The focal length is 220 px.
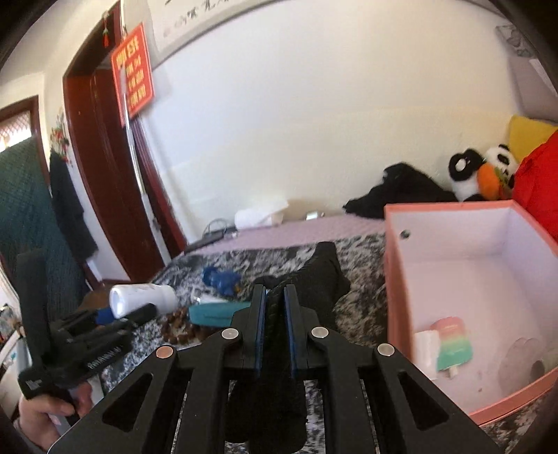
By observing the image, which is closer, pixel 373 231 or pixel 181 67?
pixel 373 231

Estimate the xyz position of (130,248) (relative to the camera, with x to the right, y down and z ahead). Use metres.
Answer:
(-1.290, 0.098, 1.624)

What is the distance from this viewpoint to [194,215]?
3.180 feet

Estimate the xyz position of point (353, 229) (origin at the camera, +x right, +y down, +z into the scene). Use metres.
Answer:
(0.207, -0.019, 0.534)

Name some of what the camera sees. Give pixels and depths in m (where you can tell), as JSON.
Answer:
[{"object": "black sock", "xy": [322, 275], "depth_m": 0.163}, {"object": "plush panda", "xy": [481, 171]}, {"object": "teal case", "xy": [216, 312], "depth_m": 0.336}, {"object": "blue cloth", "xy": [221, 279], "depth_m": 0.464}, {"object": "pink box", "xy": [394, 265]}, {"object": "doorway", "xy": [104, 174], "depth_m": 1.316}]

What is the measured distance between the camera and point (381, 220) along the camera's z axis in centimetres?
52.2

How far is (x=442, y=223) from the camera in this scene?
299 millimetres

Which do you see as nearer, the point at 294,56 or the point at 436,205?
the point at 436,205

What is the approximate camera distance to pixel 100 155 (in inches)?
48.53

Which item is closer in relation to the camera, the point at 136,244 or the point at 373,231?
the point at 373,231

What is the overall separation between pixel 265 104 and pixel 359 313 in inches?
26.14

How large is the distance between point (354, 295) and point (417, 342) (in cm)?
16.1

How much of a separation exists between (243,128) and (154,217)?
24.24 inches

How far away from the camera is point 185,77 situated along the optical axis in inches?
25.04

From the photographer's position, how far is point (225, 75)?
23.58 inches

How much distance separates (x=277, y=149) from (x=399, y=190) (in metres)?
0.418

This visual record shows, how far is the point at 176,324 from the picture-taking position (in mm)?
400

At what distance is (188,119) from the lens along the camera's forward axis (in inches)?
28.78
